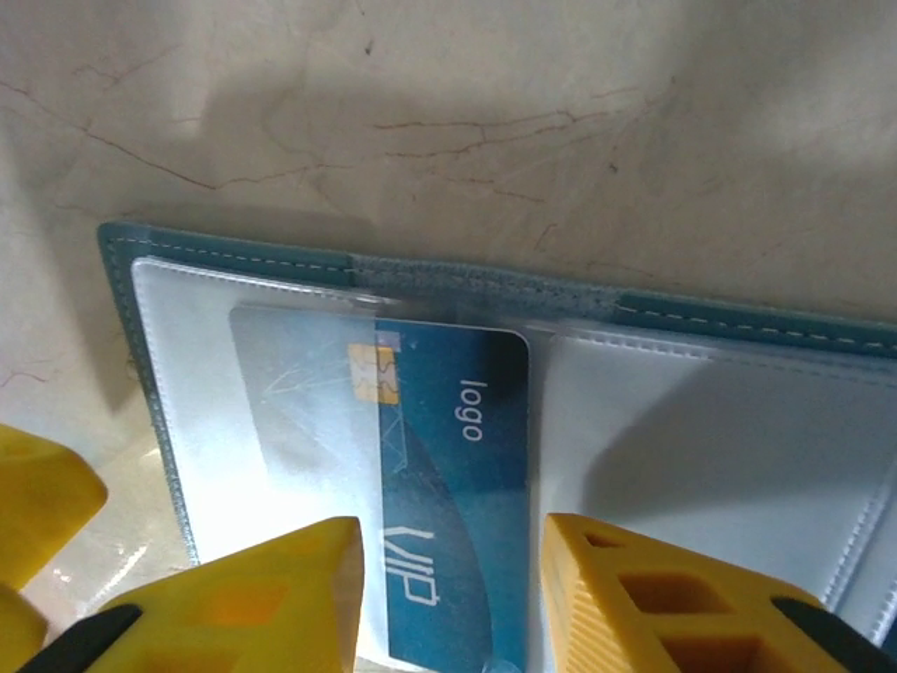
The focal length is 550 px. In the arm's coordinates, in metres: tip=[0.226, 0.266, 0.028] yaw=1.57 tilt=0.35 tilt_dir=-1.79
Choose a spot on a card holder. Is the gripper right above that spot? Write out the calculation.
Card holder: at (729, 422)
Where the gripper would land: (471, 504)
Gap right in the image ≈ 0.040 m
Gap up in the image ≈ 0.023 m
Image right, in the arm's axes = (cos(yaw), sin(yaw)) = (cos(1.57), sin(1.57)) = (0.001, 1.000)
Image up, in the arm's axes = (-sin(yaw), cos(yaw)) = (-1.000, 0.001)
Move = gap right × image right + gap up × image up = 0.040 × (0.001, 1.000) + 0.023 × (-1.000, 0.001) = (-0.023, 0.040) m
Target = tip + move = (0.226, 0.266) + (-0.023, 0.040) = (0.203, 0.306) m
Length of the move = √((-0.023)² + 0.040²) = 0.046 m
Lined up (within 0.02 m)? 0.046 ≥ 0.02, so no
